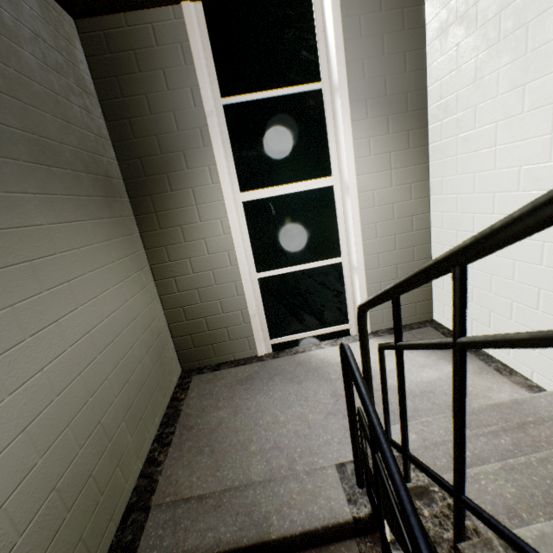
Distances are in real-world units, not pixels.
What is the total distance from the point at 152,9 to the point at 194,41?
40cm

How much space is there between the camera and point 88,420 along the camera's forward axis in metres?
1.56

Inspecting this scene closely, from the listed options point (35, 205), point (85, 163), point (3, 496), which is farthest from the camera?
point (85, 163)

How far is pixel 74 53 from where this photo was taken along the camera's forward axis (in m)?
2.18

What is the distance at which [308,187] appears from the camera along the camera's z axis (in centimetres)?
293

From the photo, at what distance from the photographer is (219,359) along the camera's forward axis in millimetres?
3166

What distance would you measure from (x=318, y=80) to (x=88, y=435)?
3.37m

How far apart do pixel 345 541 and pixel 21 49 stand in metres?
3.33

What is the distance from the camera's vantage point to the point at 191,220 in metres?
2.75

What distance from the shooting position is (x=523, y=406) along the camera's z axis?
68.0 inches

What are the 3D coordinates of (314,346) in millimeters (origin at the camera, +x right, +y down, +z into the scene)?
(440, 796, 3164)

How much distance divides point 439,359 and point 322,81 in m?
2.87

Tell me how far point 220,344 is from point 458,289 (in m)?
2.81

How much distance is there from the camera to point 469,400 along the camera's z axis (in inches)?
81.0

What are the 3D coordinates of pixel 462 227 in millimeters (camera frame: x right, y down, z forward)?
(1711, -449, 2541)

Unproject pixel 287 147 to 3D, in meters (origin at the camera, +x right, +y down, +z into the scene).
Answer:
(0.11, -1.33, 2.84)

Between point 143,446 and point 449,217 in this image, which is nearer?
point 143,446

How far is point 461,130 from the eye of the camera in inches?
92.0

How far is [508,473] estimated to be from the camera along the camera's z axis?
1.05 metres

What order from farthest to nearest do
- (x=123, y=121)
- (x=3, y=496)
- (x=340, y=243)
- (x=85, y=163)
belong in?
(x=340, y=243), (x=123, y=121), (x=85, y=163), (x=3, y=496)

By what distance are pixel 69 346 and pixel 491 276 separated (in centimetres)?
308

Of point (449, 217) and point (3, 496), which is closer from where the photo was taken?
point (3, 496)

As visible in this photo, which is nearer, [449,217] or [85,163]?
[85,163]
